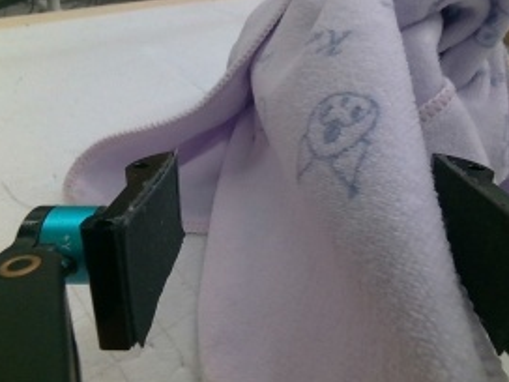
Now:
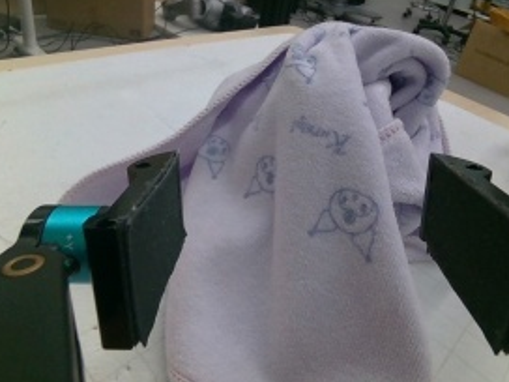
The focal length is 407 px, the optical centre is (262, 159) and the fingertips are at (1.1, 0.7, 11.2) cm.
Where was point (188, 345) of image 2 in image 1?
[219, 340]
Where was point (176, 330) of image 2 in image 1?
[210, 321]
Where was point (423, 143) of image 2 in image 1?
[481, 93]
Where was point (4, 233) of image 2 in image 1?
[19, 195]
